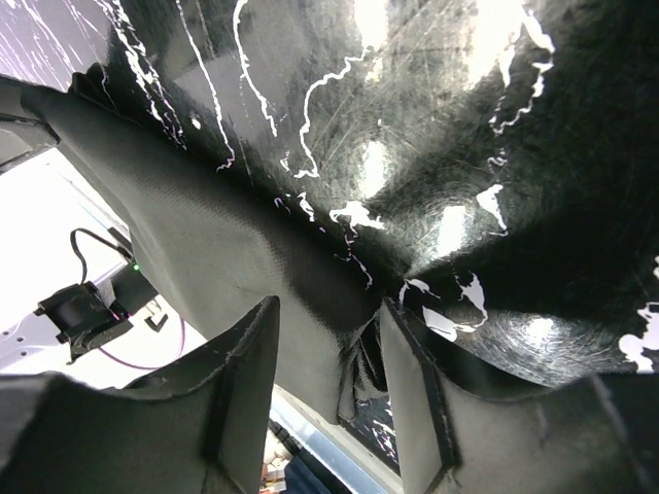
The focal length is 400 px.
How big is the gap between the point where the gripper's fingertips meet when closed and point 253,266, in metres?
0.04

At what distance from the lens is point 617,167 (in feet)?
0.21

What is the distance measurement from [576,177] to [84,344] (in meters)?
0.60

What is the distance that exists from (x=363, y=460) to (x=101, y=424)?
1.462 ft

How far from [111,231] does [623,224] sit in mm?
675

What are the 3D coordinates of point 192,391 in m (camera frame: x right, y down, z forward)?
(-0.023, 0.022, 0.064)

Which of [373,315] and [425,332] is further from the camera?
[373,315]

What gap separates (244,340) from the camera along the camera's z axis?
0.329ft

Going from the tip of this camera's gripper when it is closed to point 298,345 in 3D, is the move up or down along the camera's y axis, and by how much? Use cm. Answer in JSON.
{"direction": "down", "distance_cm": 2.3}

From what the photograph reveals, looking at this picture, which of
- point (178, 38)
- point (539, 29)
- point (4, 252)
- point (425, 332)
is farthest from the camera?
point (4, 252)

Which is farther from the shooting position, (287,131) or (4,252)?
(4,252)

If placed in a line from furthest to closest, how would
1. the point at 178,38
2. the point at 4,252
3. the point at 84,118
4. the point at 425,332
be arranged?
the point at 4,252
the point at 84,118
the point at 178,38
the point at 425,332

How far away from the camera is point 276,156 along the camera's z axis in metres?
0.14

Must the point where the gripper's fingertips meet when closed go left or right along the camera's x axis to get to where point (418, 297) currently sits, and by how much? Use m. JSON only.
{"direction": "right", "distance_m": 0.030}

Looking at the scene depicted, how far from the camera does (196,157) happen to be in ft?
0.60

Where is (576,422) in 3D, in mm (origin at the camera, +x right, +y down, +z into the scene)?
(21, 15, 35)

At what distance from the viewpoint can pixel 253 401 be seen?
9.7cm

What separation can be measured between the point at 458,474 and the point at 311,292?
90 millimetres

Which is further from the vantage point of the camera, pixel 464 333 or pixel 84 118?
pixel 84 118

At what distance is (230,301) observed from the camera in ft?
0.74

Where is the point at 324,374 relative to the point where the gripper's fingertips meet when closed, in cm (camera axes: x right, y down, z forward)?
(-0.2, 3.6, 3.1)

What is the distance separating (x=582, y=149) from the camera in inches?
2.61

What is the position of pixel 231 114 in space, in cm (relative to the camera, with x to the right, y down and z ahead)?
(-3.5, -4.7, 13.8)

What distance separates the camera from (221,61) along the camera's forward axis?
0.12 m

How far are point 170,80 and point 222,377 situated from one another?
12.3cm

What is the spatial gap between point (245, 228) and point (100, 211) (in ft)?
1.87

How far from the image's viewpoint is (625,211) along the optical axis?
0.07 metres
